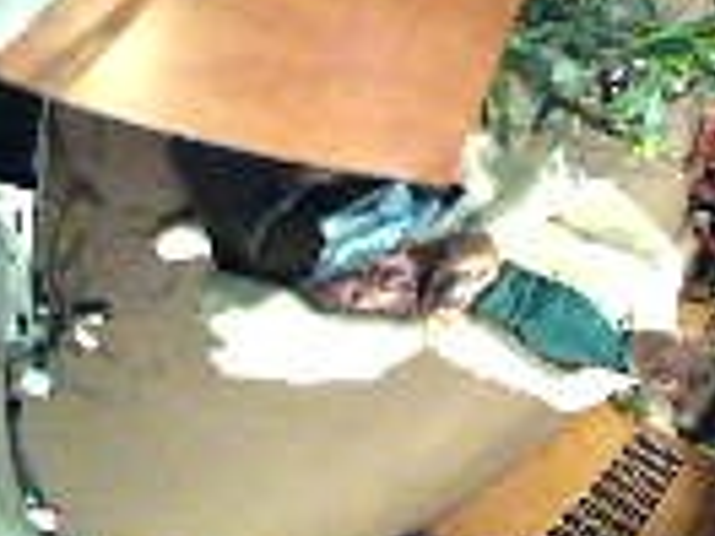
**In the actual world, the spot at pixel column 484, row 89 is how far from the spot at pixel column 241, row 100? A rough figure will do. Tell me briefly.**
About 12 inches, straight-line.

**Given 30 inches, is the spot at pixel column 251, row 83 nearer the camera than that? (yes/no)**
yes

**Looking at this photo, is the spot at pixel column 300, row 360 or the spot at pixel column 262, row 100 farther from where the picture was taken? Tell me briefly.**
My answer is the spot at pixel column 300, row 360.

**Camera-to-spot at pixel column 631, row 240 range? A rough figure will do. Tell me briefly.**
It's 30 inches away.

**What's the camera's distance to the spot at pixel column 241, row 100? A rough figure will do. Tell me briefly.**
Around 14 inches.

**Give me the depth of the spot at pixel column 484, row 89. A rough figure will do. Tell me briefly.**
About 19 inches from the camera.

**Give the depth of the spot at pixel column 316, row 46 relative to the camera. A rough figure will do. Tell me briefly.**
The depth is 14 inches.

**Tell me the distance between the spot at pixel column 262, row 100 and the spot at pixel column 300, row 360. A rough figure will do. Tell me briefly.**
The distance is about 19 inches.

